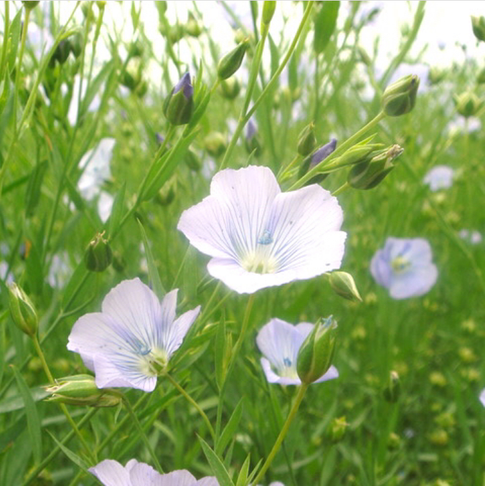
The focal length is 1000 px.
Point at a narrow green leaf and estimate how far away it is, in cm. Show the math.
Location: (30, 415)
Edge pixels: (13, 364), (41, 459)
Size in the image = sqrt((41 - 13)**2 + (459 - 364)**2) = 99 px
Physical size ~ 1.6 cm
Distance from the camera = focal length * physical size / size in the image = 1000 * 1.6 / 99 = 16.2 cm
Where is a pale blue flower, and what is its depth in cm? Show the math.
Location: (264, 230)
Edge pixels: (180, 220), (344, 241)
Size in the image = sqrt((344 - 180)**2 + (241 - 220)**2) = 165 px
Physical size ~ 2.6 cm
Distance from the camera = focal length * physical size / size in the image = 1000 * 2.6 / 165 = 15.8 cm
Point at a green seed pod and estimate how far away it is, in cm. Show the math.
Location: (81, 392)
Edge pixels: (45, 387), (121, 398)
Size in the image = sqrt((121 - 45)**2 + (398 - 387)**2) = 77 px
Physical size ~ 1.1 cm
Distance from the camera = focal length * physical size / size in the image = 1000 * 1.1 / 77 = 14.3 cm
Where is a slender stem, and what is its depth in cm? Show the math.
Location: (61, 404)
Edge pixels: (32, 337), (93, 461)
Size in the image = sqrt((93 - 32)**2 + (461 - 337)**2) = 138 px
Physical size ~ 2.1 cm
Distance from the camera = focal length * physical size / size in the image = 1000 * 2.1 / 138 = 15.2 cm
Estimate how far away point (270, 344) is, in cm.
19.0
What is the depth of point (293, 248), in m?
0.160
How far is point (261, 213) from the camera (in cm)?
16.0
